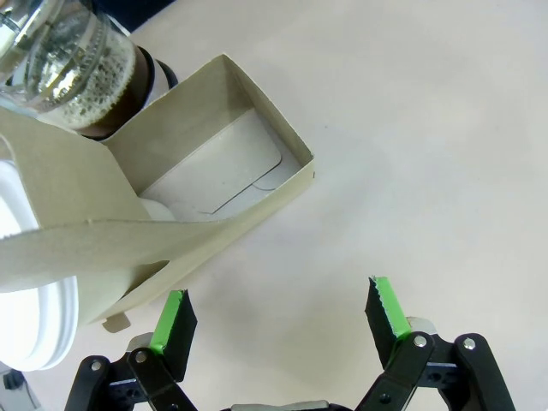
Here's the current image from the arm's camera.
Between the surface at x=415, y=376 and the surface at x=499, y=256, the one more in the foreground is the surface at x=415, y=376.
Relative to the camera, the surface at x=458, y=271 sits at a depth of 8.5 inches.
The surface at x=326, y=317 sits 9.1 inches from the camera.
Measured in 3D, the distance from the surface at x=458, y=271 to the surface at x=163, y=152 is 10.1 inches.
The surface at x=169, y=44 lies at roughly 10.8 inches from the camera.
